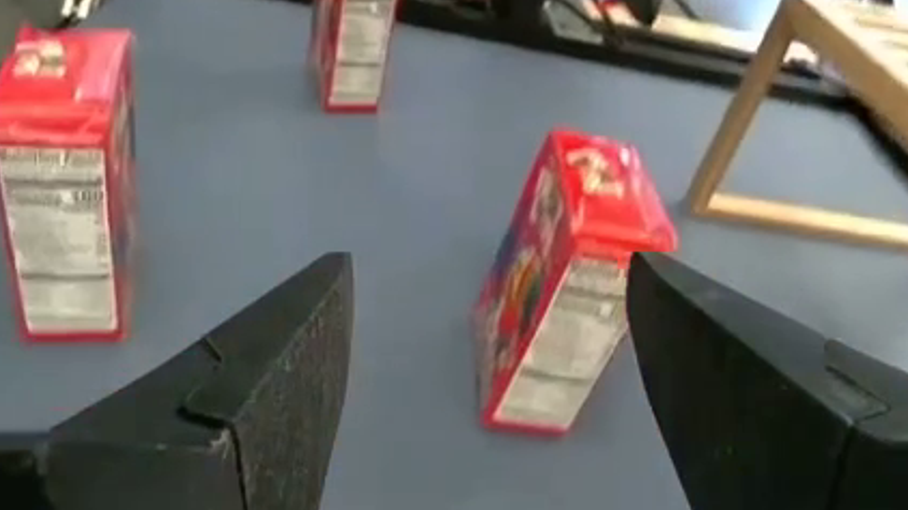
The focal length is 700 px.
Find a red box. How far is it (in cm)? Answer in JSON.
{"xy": [54, 106], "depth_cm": 24.9}
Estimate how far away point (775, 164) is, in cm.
59.5
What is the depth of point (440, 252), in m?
0.41
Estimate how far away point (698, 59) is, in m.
0.71
